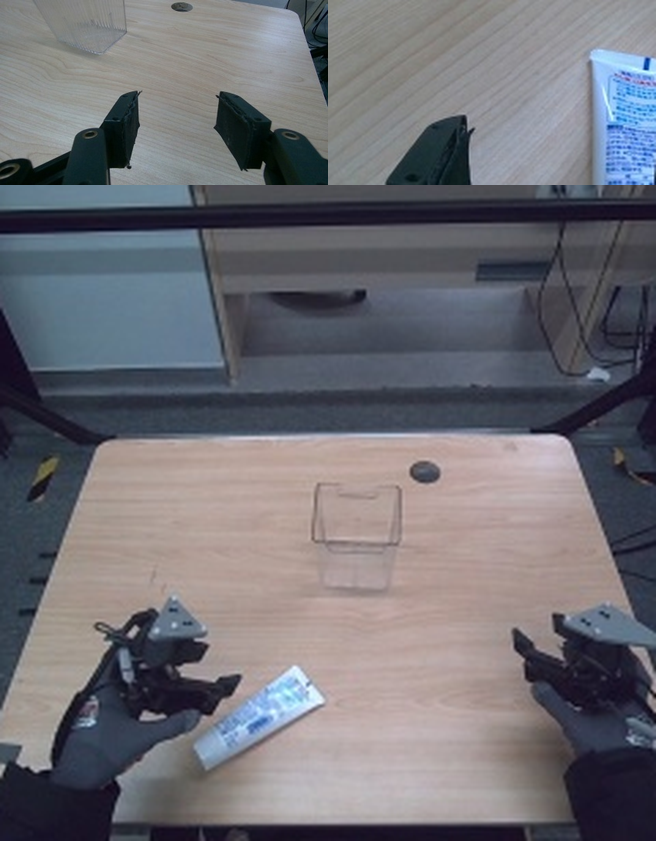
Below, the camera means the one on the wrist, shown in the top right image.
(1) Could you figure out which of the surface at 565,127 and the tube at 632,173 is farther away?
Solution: The surface at 565,127
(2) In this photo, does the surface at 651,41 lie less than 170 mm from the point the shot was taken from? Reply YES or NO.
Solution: NO
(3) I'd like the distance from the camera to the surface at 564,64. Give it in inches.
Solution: ~8.3 in
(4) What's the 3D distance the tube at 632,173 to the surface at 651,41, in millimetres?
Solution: ~93 mm
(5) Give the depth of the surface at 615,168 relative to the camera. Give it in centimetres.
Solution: ~15.8 cm
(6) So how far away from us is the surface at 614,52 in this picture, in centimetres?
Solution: ~20.4 cm
